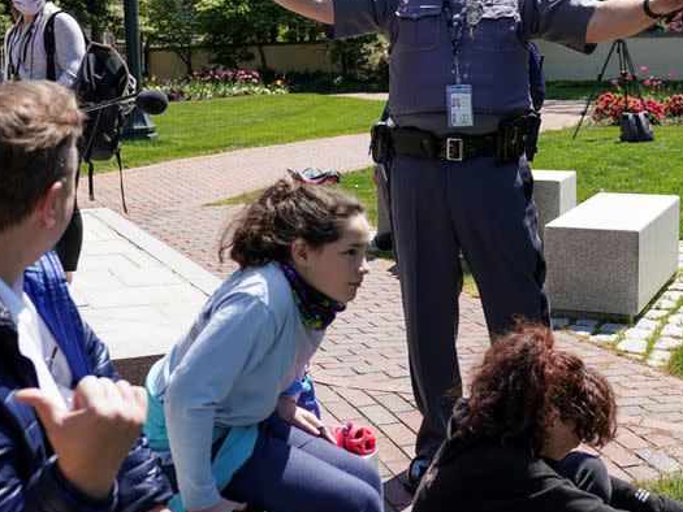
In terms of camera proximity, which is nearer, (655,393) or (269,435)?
(269,435)

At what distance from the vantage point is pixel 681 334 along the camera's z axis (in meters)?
6.86

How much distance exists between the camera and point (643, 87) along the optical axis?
25.0 meters

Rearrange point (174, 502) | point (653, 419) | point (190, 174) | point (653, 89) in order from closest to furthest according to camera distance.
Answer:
point (174, 502), point (653, 419), point (190, 174), point (653, 89)

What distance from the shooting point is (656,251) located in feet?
25.3

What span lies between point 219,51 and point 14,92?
3966 cm

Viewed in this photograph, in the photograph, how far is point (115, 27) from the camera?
3597 centimetres

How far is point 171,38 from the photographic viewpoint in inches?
1616

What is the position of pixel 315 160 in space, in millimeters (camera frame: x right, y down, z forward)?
(-372, -1368, 16193)

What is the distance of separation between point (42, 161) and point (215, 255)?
7458mm

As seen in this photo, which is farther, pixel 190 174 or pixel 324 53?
pixel 324 53

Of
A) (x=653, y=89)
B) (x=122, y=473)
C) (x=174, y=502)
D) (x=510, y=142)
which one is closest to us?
(x=122, y=473)

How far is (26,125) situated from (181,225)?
30.3 feet

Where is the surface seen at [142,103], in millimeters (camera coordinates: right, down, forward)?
(-882, -677, 5019)

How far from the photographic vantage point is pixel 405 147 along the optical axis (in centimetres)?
455

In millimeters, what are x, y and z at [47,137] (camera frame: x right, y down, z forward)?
(-494, -200, 1907)

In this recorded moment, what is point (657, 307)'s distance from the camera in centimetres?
757

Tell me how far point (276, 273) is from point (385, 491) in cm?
169

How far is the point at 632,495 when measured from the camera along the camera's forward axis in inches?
125

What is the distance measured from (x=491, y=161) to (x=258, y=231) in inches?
59.5

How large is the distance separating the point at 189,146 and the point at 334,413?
12996 millimetres

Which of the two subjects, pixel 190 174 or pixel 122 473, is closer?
pixel 122 473

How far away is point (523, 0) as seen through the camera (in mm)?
4466
